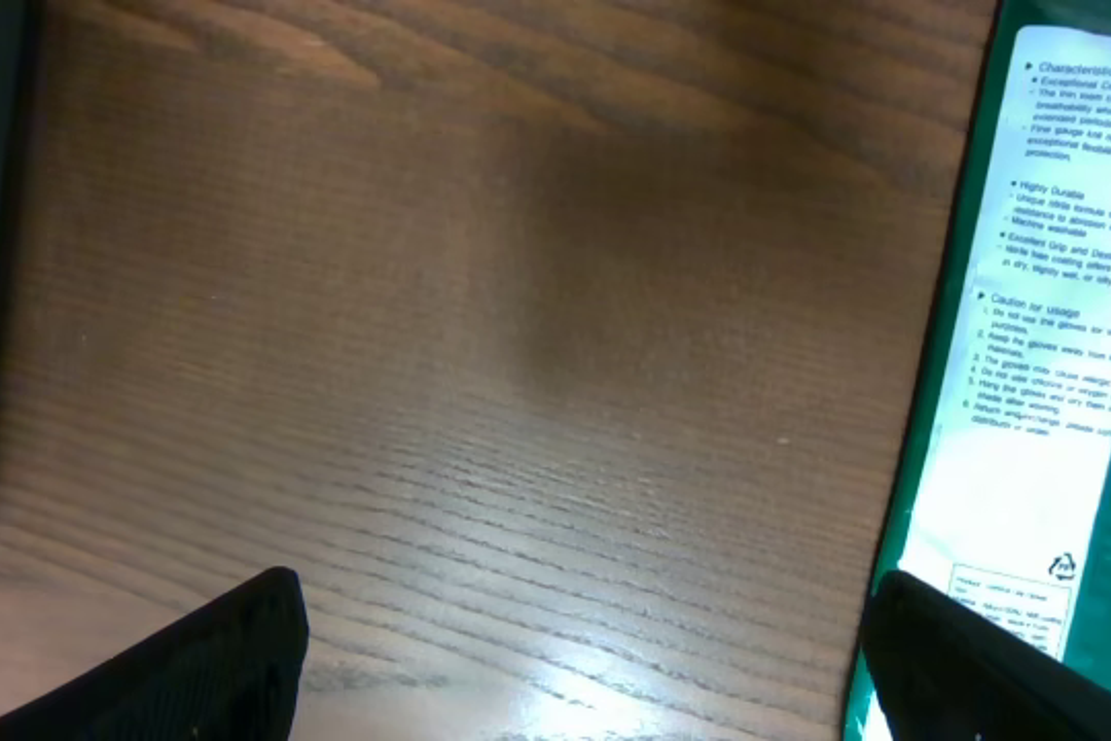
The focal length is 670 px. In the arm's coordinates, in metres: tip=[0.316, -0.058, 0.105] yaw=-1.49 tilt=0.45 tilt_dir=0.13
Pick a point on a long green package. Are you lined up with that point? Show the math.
Long green package: at (1060, 521)
Spot straight below the gripper: (584, 477)
Error right in the picture ≈ 0.138 m
Error up in the picture ≈ -0.009 m
Picture right, in the arm's axes = (cos(yaw), sin(yaw)) = (cos(-1.49), sin(-1.49)) = (0.081, -0.997)
Picture up, in the arm's axes = (-sin(yaw), cos(yaw)) = (0.997, 0.081)
Move = error right × picture right + error up × picture up = 0.138 × (0.081, -0.997) + (-0.009) × (0.997, 0.081) = (0.002, -0.138) m
Goal = tip + move = (0.316, -0.058) + (0.002, -0.138) = (0.318, -0.196) m
Length of the move = √(0.002² + (-0.138)²) = 0.138 m
Lined up (within 0.02 m)? 0.138 ≥ 0.02, so no
